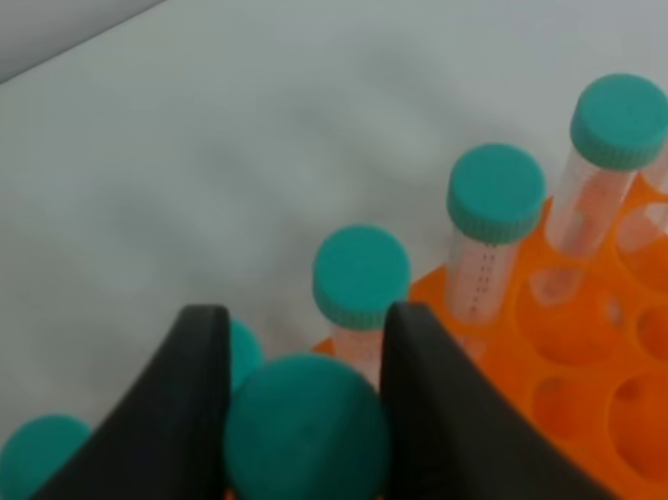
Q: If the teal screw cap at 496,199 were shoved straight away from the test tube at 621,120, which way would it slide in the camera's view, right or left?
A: left
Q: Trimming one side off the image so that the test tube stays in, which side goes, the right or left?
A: left
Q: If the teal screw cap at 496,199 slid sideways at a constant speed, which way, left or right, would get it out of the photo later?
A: left
